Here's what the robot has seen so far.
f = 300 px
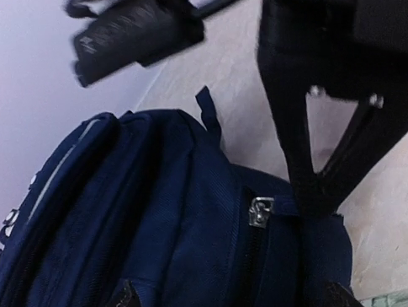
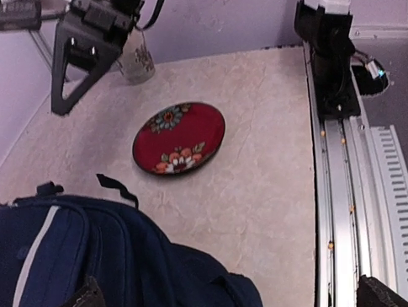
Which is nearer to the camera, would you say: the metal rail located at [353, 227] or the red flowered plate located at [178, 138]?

the metal rail

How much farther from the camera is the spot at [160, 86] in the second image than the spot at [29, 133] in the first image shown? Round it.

4 inches

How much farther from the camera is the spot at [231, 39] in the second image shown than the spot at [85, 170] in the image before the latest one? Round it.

19 inches

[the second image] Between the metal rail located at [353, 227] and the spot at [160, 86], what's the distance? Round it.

19 inches

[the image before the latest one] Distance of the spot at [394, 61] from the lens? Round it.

3 inches

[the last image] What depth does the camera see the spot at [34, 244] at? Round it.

8 inches

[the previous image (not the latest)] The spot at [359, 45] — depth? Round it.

3 inches

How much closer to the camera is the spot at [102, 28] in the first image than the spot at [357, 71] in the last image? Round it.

15 inches

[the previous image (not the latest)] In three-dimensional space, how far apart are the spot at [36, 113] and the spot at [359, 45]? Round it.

24 inches

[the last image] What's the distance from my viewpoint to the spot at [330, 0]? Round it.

14 inches

